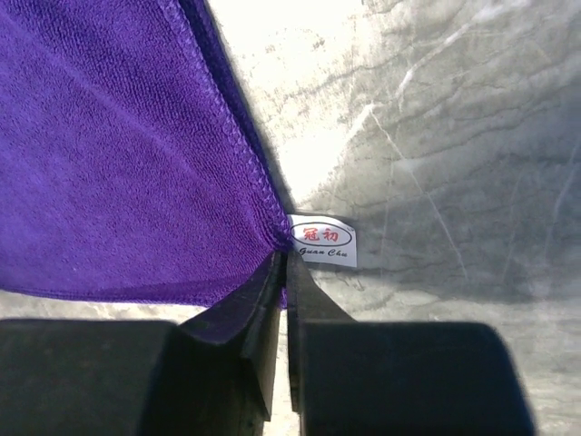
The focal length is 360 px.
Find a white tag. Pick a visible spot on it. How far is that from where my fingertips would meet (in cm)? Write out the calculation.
Where the fingertips would meet: at (284, 260), depth: about 14.9 cm
White tag: at (323, 240), depth: about 14.1 cm
Ahead = object depth - fingertip depth = 14.1 - 14.9 = -0.8 cm
Right of the fingertips: about 1.6 cm
Down from the fingertips: about -0.9 cm
Total distance = sqrt(ahead^2 + right^2 + down^2) = sqrt((-0.8)^2 + 1.6^2 + (-0.9)^2) = 2.0 cm
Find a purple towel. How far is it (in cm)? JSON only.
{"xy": [138, 197], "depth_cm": 16.5}
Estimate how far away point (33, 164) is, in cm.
17.9
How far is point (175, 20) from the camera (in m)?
0.114
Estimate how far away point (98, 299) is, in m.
0.229
